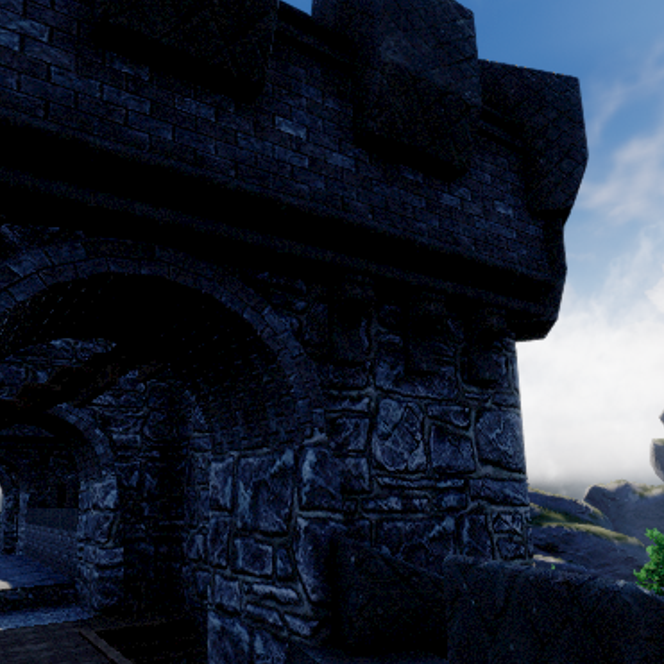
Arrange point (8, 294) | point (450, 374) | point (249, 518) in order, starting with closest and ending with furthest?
point (8, 294) → point (249, 518) → point (450, 374)

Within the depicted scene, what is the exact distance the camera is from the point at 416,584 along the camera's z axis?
4642 millimetres

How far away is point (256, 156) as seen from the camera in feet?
17.3

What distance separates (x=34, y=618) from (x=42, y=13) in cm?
1100

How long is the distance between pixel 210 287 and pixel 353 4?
11.4 feet

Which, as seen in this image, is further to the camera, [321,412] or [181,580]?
[181,580]

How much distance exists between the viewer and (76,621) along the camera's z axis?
1035cm

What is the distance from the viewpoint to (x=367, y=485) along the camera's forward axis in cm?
564

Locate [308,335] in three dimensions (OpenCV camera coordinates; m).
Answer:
(-0.23, 0.07, 5.70)

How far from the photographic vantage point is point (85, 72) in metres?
4.54

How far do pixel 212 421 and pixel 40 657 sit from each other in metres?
4.85

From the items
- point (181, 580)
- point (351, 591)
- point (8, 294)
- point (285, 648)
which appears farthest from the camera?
point (181, 580)

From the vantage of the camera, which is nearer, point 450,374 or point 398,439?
point 398,439

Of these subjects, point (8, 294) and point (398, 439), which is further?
point (398, 439)

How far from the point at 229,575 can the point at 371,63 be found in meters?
5.50

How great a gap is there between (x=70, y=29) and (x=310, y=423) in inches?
144

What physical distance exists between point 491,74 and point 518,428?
15.4 ft

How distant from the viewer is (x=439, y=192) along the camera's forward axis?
6.60 metres

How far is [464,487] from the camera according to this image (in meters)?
6.39

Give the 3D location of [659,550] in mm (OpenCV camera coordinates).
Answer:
(20910, 14049, 35659)

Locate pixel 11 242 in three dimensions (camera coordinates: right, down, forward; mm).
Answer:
(-2406, -648, 4350)

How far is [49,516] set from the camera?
53.8 feet

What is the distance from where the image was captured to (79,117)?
442 cm
